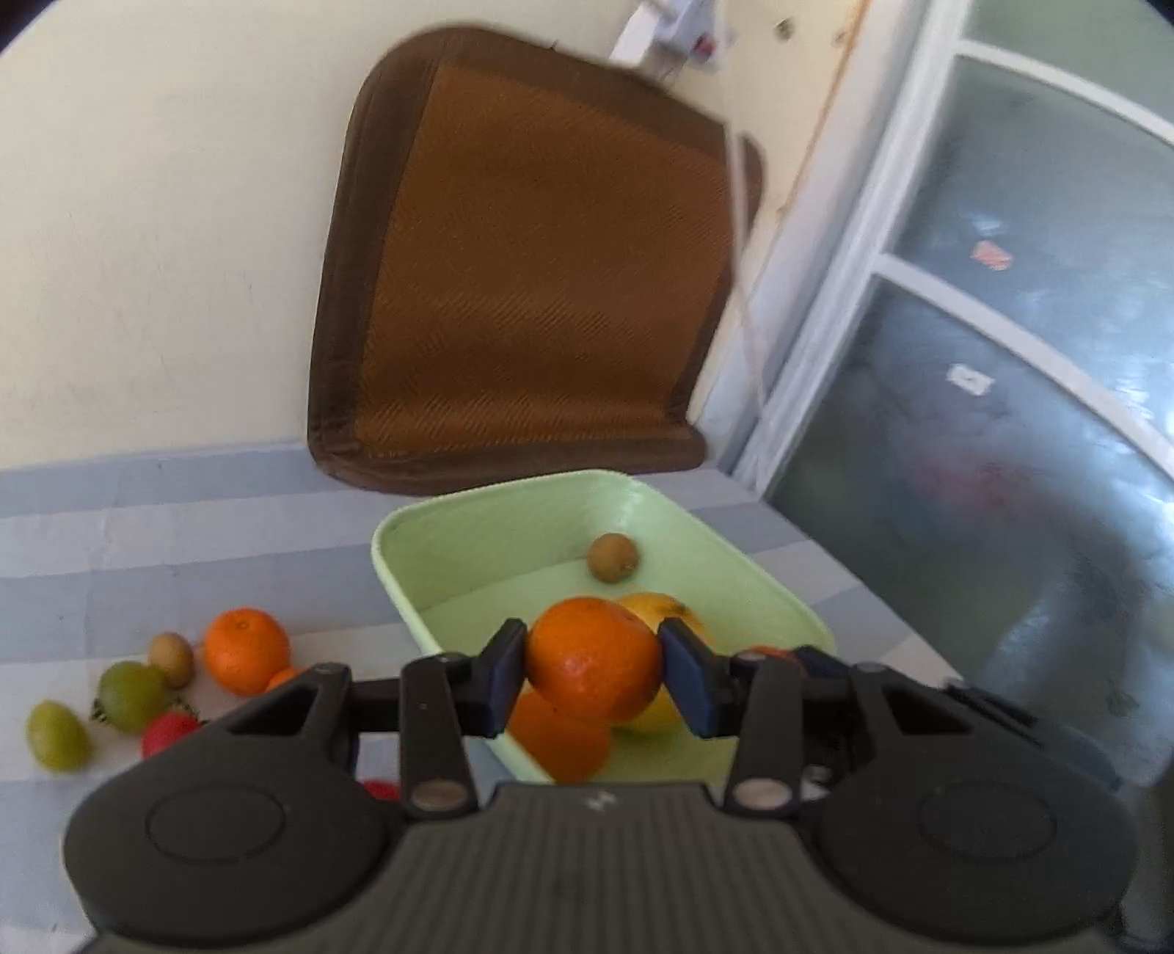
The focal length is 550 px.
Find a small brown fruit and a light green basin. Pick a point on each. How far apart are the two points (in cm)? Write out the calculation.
Small brown fruit: pixel (613, 558), depth ≈ 30.5 cm
Light green basin: pixel (470, 558), depth ≈ 27.2 cm
Difference in the image plane ≈ 7.3 cm
Depth difference = 30.5 - 27.2 = 3.3 cm
Total distance = √(difference in the image plane² + depth difference²) = √(7.3² + 3.3²) = 8.0 cm
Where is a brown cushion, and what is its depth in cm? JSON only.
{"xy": [529, 279], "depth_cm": 37.9}
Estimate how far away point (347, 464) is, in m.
0.342
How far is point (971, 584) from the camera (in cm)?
43.7
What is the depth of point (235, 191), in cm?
23.4
